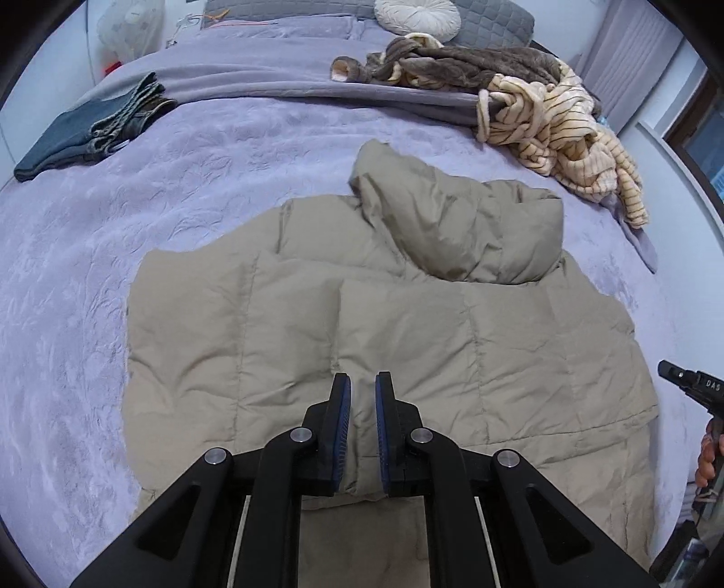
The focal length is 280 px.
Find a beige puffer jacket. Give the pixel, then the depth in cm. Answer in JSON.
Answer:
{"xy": [385, 316], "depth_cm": 17.4}

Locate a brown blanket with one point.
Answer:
(452, 63)

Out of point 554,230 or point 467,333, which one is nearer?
point 467,333

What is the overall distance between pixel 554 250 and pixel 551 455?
0.20 meters

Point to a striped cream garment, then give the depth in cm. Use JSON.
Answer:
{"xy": [565, 131], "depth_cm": 33.7}

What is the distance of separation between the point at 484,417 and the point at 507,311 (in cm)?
8.4

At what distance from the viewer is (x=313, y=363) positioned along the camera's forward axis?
16.1 centimetres

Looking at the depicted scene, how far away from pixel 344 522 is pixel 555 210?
1.101ft

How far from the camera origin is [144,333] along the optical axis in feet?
0.47

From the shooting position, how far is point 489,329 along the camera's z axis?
18.5 cm

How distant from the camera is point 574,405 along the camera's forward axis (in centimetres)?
17.6

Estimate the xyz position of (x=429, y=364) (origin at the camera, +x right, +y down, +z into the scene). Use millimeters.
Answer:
(41, 34, 170)

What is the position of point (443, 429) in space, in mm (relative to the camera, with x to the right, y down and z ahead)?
(48, 73, 155)

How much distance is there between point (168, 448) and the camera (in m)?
0.12

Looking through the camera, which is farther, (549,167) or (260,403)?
(549,167)

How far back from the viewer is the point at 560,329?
0.21 meters

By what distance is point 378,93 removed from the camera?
14.08 inches

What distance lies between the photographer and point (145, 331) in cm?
14.4

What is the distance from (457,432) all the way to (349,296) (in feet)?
0.36

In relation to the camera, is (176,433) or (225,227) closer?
(176,433)
